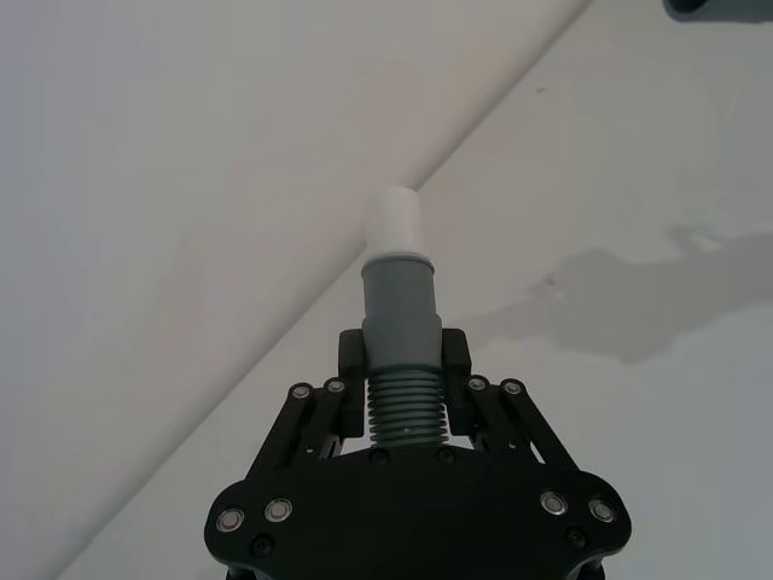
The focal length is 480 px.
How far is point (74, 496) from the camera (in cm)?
30.2
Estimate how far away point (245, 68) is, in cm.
30.5
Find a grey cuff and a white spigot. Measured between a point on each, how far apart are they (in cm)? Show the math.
Grey cuff: pixel (399, 303), depth ≈ 14.8 cm
White spigot: pixel (394, 225), depth ≈ 15.6 cm
Offset across the image ≈ 2.6 cm
Depth offset = 15.6 - 14.8 = 0.8 cm
Total distance = sqrt(offset across the image^2 + depth offset^2) = sqrt(2.6^2 + 0.8^2) = 2.7 cm
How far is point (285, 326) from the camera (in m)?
0.40
